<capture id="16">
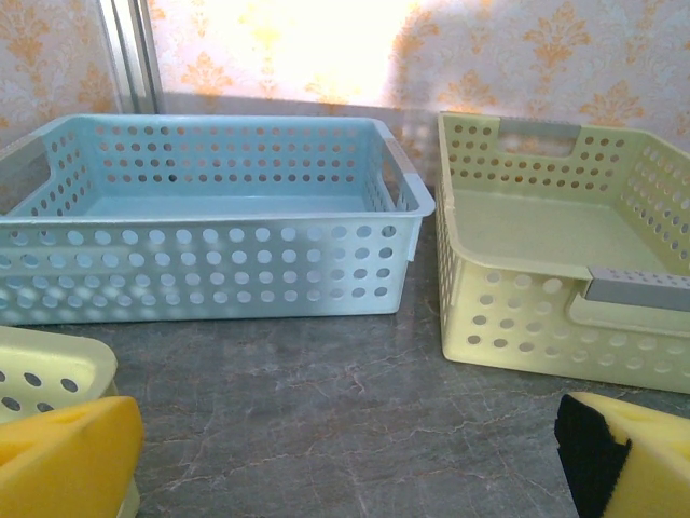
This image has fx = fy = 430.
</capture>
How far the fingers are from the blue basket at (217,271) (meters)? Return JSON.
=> {"answer_m": 0.182}
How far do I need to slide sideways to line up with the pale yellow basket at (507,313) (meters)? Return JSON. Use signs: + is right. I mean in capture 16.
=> {"right_m": 0.087}
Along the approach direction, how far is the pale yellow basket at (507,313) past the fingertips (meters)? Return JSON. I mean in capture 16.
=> {"answer_m": 0.124}
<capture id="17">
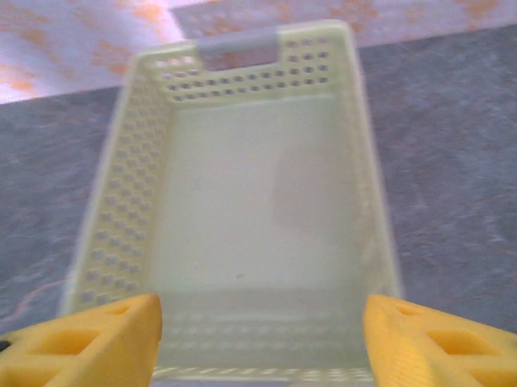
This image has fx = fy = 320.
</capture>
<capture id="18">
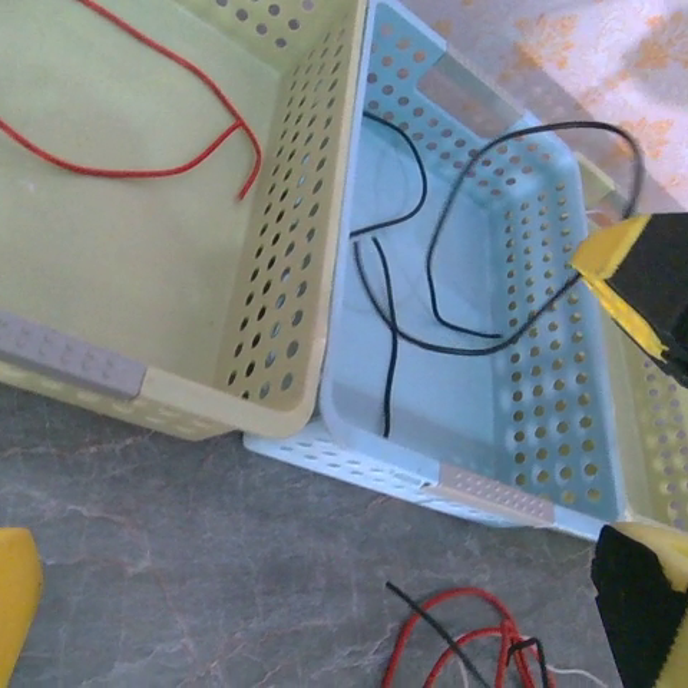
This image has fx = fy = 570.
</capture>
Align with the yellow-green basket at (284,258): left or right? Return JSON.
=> {"answer": "left"}
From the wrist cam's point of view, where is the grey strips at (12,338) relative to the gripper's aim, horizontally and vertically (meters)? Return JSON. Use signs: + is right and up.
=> {"right_m": -0.085, "up_m": 0.004}
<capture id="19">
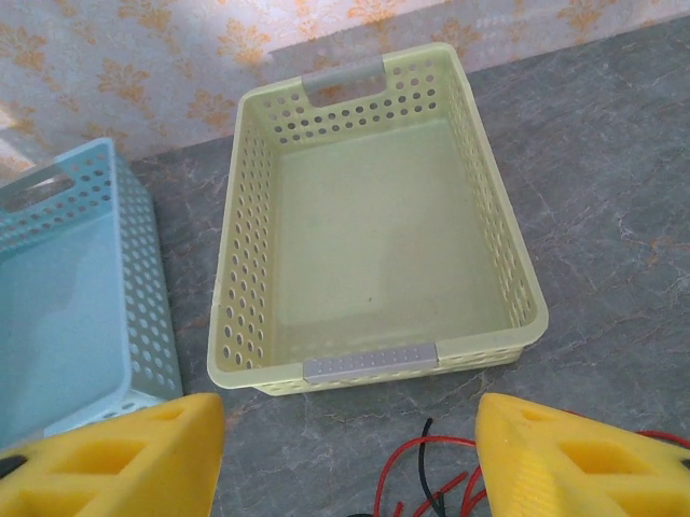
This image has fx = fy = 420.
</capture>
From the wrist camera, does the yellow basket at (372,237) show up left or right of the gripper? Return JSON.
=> {"answer": "right"}
